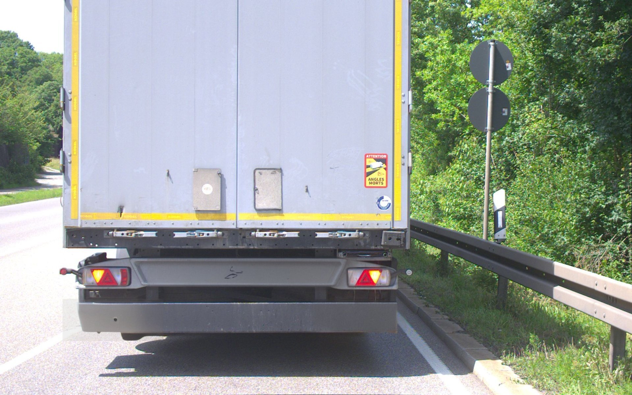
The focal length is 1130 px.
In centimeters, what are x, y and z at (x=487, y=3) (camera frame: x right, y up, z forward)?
(483, 523, 3132)

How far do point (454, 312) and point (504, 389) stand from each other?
4036 millimetres

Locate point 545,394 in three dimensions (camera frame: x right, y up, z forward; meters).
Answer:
(1.53, -1.32, 7.45)

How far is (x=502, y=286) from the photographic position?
11.8 metres

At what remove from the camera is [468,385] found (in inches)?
328

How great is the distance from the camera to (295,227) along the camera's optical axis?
8.30 metres

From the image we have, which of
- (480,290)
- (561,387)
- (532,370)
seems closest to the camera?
(561,387)

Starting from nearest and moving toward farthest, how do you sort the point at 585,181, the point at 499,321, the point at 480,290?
the point at 499,321, the point at 480,290, the point at 585,181

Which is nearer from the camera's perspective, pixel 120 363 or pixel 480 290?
pixel 120 363

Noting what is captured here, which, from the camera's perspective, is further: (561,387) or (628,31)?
(628,31)

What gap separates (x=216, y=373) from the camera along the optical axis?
8717mm

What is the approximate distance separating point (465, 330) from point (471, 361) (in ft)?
5.22

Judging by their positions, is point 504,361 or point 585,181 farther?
point 585,181

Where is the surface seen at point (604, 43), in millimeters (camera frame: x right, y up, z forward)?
(4363, 2231, 16936)

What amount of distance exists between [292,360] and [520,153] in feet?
45.3

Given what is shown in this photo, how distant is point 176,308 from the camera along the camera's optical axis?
9.05m

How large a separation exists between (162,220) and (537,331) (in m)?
3.91

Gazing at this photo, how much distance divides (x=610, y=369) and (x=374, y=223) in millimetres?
1925

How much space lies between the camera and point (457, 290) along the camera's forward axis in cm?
1385

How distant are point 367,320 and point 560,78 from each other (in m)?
13.4

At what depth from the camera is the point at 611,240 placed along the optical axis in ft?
50.8

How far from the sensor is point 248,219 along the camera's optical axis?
26.7ft

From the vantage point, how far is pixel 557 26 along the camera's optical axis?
17309 mm
